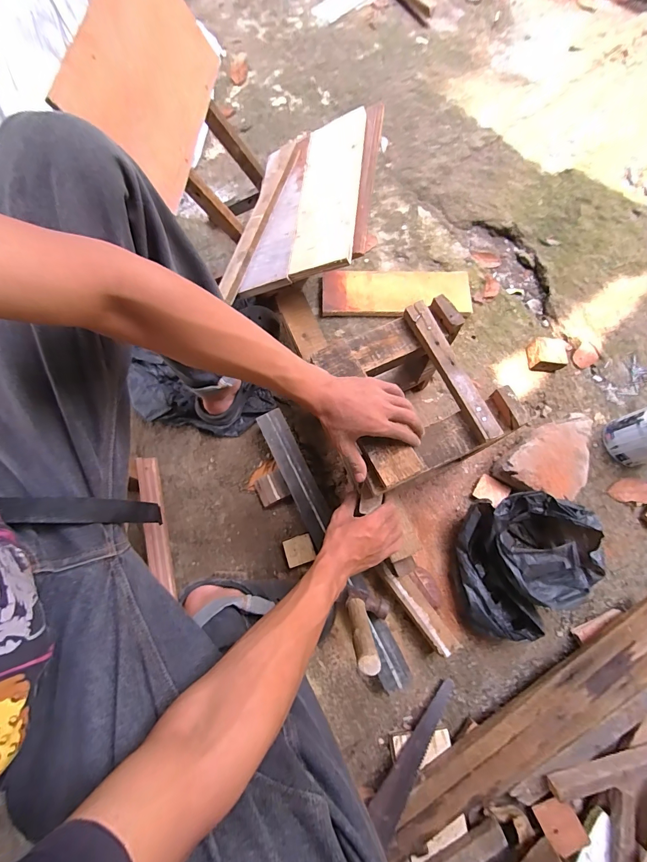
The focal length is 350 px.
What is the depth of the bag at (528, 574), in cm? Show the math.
Edges: (451, 567), (604, 567)
Physical span ≈ 27.6 cm
Span in pixels = 604 - 451 = 153 px
Distance = focal length × physical span / span in pixels = 350 × 27.6 / 153 = 63.1 cm
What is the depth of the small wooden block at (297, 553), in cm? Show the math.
Edges: (294, 536), (303, 565)
Physical span ≈ 6.0 cm
Span in pixels = √((303 - 294)² + (565 - 536)²) = 30 px
Distance = focal length × physical span / span in pixels = 350 × 6.0 / 30 = 70.0 cm
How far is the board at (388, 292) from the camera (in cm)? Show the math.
Edges: (321, 292), (470, 292)
Physical span ≈ 35.7 cm
Span in pixels = 470 - 321 = 149 px
Distance = focal length × physical span / span in pixels = 350 × 35.7 / 149 = 83.9 cm
